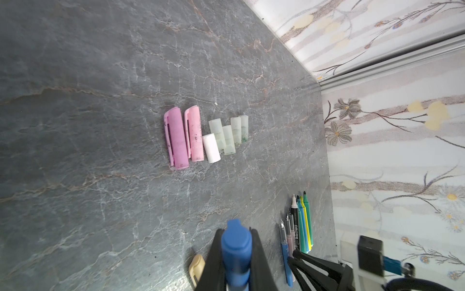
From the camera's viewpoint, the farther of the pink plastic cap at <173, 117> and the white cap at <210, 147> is the white cap.
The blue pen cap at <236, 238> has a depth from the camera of six centimetres.
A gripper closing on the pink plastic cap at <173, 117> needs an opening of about two centimetres.
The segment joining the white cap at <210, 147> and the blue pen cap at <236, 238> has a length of thirteen centimetres.
